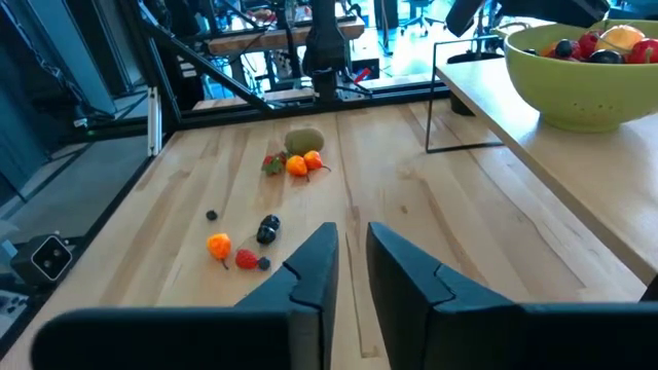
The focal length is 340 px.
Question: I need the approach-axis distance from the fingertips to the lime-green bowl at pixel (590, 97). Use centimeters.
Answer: 15.8 centimeters.

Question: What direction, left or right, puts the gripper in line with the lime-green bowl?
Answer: Right.

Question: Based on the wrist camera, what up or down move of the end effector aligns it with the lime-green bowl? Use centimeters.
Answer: Up 3.1 centimeters.

